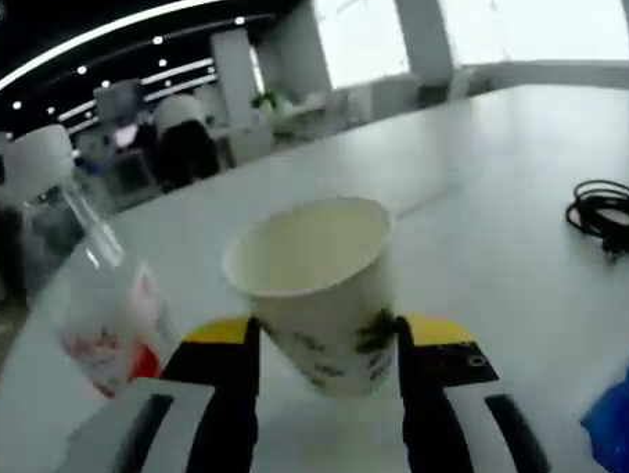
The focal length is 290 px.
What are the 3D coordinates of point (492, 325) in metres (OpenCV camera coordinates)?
(0.113, 0.062, 0.160)

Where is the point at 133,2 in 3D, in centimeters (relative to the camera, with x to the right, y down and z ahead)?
(-240.2, -283.3, 231.2)

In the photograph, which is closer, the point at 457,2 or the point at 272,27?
the point at 457,2

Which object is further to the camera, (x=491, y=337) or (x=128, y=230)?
(x=128, y=230)

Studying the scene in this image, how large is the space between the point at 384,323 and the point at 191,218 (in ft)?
1.566

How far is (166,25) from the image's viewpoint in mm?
3408

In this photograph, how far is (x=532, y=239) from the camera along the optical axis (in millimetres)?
214

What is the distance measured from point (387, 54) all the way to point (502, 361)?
11.782ft

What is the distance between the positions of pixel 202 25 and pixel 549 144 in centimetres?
517.7

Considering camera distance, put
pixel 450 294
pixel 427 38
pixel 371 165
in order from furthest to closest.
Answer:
pixel 427 38
pixel 371 165
pixel 450 294

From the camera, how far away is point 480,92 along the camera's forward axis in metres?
2.089

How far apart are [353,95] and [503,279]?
2.485 meters

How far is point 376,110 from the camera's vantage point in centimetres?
212.2

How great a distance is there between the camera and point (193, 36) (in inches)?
165.45

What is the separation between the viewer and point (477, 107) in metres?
0.878

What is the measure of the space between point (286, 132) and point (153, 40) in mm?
3007

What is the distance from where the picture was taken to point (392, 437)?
0.120 m

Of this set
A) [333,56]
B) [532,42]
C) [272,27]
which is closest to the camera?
[532,42]

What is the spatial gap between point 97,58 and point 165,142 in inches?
140.07

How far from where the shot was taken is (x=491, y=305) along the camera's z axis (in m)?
0.174

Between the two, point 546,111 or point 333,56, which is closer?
point 546,111

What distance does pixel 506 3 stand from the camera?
4.553ft

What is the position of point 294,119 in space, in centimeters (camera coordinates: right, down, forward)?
(-23.0, -127.8, 307.5)
